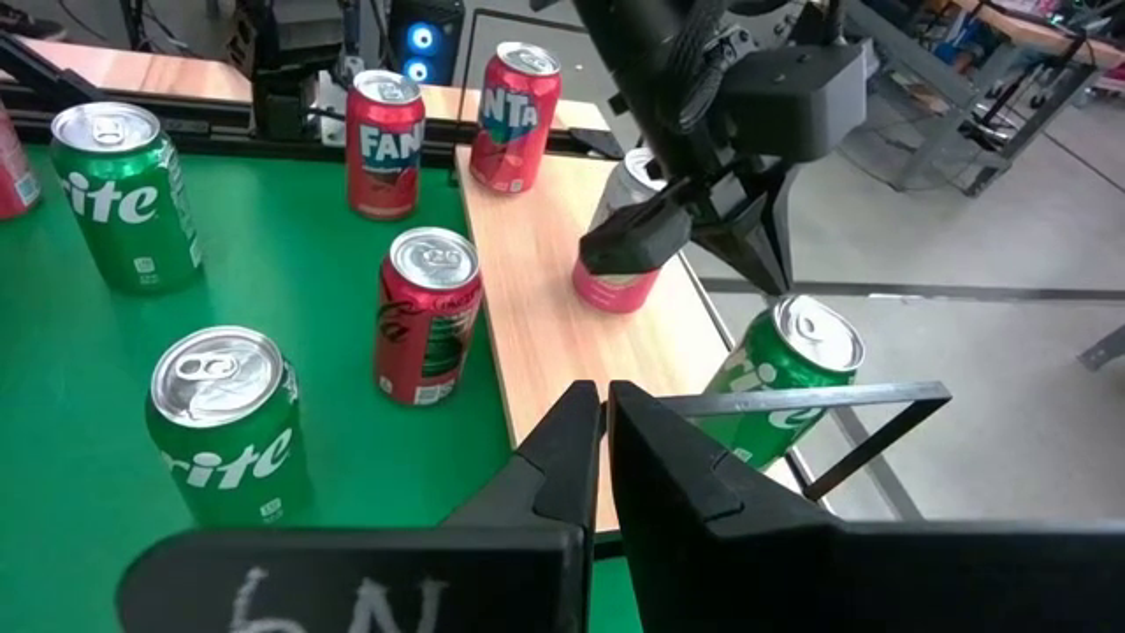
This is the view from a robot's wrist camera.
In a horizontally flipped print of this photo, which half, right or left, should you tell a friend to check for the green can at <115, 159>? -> right
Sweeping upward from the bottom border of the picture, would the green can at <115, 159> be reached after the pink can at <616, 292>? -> yes
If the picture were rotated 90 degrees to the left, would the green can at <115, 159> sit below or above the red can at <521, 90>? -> below
